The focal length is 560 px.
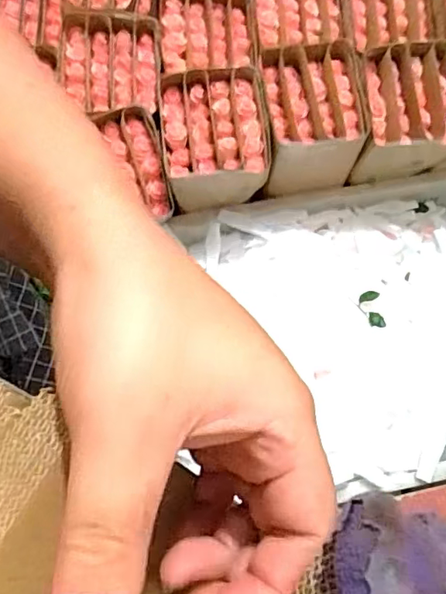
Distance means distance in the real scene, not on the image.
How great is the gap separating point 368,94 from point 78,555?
2.645ft

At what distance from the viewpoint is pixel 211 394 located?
0.470 ft

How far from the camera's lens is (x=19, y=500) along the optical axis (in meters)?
0.151

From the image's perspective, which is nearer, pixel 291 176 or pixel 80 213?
pixel 80 213

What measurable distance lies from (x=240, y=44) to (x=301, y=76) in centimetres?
12.9

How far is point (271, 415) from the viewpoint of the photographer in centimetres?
14.5

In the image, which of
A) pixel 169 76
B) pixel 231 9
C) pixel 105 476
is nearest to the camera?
pixel 105 476

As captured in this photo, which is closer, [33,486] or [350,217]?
[33,486]

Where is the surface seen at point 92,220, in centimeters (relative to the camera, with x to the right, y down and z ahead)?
(-3.6, -2.2, 15.7)

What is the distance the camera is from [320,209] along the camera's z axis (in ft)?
3.087

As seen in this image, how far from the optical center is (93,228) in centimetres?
15.6

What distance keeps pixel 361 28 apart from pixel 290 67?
175mm

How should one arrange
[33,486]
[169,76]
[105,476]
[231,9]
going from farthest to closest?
[231,9]
[169,76]
[33,486]
[105,476]

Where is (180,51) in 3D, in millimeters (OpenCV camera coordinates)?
(-64, -372, 839)

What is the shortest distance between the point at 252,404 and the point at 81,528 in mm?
49

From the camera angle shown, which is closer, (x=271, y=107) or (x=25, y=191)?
(x=25, y=191)

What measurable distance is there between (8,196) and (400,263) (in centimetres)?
80.3

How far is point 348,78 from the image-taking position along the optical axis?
81.2 centimetres

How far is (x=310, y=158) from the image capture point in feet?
2.622

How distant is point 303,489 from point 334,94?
75.2 centimetres

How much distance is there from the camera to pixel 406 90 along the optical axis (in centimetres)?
83.5

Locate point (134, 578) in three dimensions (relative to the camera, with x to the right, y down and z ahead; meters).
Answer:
(-0.019, 0.063, 0.126)

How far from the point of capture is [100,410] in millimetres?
133
